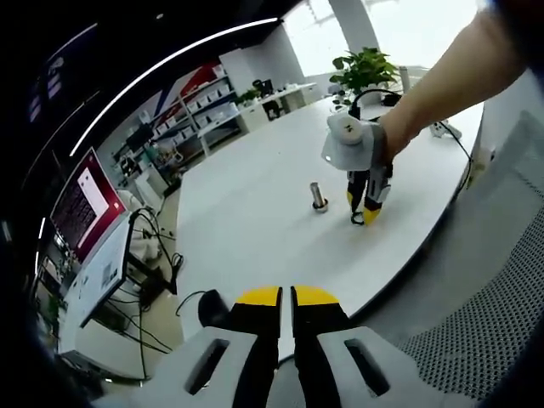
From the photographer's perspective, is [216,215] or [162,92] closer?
[216,215]

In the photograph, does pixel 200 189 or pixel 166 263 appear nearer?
pixel 200 189

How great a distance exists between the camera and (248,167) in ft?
2.358

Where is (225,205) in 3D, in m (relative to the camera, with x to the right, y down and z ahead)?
(-0.181, -0.004, 0.568)

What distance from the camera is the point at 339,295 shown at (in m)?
0.246

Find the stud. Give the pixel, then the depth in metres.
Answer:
[318, 197], 0.370 metres

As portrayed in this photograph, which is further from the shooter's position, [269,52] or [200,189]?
[269,52]

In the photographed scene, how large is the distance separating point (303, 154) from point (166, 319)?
1.927 meters

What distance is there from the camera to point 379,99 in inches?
32.10

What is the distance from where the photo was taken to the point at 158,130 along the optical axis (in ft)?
14.449

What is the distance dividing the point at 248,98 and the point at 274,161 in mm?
3168

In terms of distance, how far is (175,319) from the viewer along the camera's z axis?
1253mm

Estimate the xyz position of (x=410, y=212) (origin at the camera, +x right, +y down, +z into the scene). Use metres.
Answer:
(0.258, 0.011, 0.294)

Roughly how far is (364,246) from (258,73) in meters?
5.874

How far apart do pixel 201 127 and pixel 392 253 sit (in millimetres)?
5889

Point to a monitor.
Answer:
(81, 200)

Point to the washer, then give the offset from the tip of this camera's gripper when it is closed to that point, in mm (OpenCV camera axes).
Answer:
(358, 219), offset (156, -24, 211)

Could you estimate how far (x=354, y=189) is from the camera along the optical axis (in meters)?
0.315

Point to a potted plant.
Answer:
(365,68)

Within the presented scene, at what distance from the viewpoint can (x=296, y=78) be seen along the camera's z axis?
154.05 inches

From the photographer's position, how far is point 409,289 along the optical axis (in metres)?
0.205
